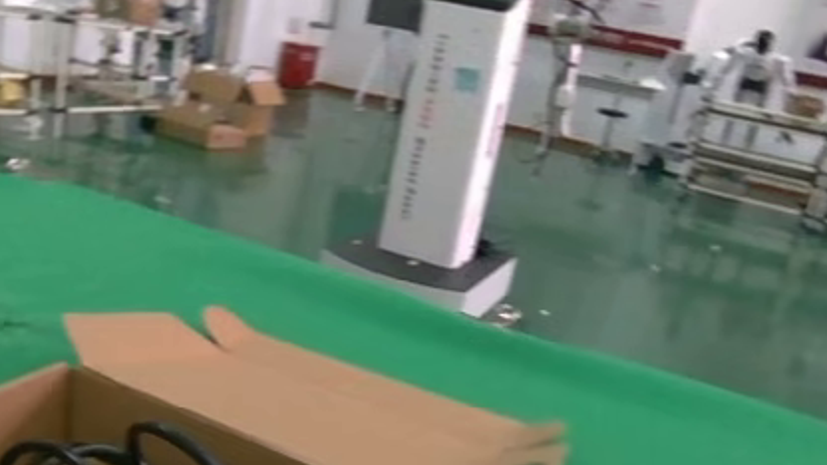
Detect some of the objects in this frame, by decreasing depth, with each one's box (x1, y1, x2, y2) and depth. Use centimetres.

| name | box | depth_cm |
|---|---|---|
| red bin | [278, 42, 320, 89] | 684.5 |
| white robot | [706, 30, 797, 149] | 581.1 |
| brown cardboard box | [785, 93, 827, 119] | 573.9 |
| brown cardboard box | [161, 68, 286, 149] | 525.8 |
| brown cardboard box | [157, 99, 248, 151] | 496.7 |

